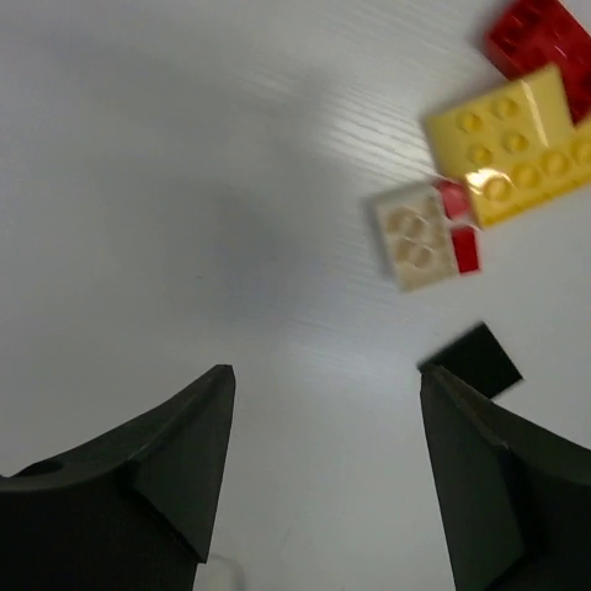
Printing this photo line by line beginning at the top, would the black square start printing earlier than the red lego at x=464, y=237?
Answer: no
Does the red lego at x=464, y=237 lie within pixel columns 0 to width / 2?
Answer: no
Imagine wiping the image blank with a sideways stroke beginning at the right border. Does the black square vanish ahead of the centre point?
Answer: yes
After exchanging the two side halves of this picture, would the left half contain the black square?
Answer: yes
